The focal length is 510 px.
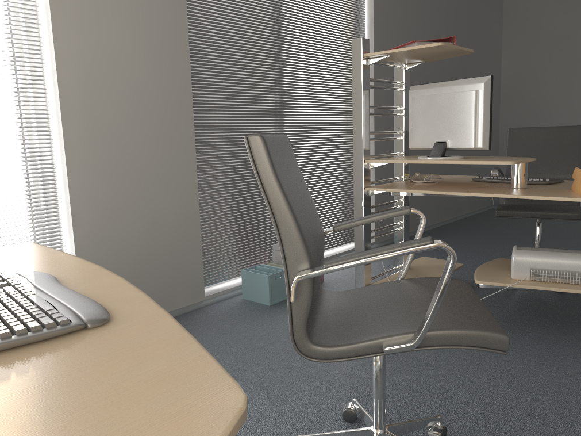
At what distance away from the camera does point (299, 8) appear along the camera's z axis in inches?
150

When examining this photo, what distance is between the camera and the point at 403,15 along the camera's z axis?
15.6ft

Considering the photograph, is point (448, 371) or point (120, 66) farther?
point (120, 66)

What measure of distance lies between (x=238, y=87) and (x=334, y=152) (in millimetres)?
1148

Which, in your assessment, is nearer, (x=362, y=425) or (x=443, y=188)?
(x=362, y=425)

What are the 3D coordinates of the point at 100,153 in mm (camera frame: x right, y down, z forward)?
(-981, -334, 2640)

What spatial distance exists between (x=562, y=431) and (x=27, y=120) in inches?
104

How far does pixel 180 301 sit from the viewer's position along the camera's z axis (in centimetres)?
310

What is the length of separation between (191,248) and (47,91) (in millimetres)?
1176

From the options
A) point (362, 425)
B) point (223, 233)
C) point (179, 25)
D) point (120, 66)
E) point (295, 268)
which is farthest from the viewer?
point (223, 233)

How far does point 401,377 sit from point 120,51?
83.9 inches

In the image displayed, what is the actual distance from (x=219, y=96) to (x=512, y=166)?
1.81 meters

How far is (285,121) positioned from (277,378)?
6.90 feet

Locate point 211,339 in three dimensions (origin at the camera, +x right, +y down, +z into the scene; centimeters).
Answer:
(-41, 64, 268)

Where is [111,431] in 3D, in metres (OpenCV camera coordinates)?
(-0.19, 0.23, 0.55)

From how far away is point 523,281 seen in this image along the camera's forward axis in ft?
8.39

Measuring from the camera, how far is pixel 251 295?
3277 millimetres

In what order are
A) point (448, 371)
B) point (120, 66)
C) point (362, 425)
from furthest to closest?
point (120, 66) → point (448, 371) → point (362, 425)

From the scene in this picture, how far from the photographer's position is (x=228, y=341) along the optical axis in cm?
264

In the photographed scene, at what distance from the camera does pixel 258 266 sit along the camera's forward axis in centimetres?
339

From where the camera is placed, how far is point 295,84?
3.82 metres

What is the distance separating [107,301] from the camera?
997 millimetres

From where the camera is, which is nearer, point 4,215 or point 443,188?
point 4,215
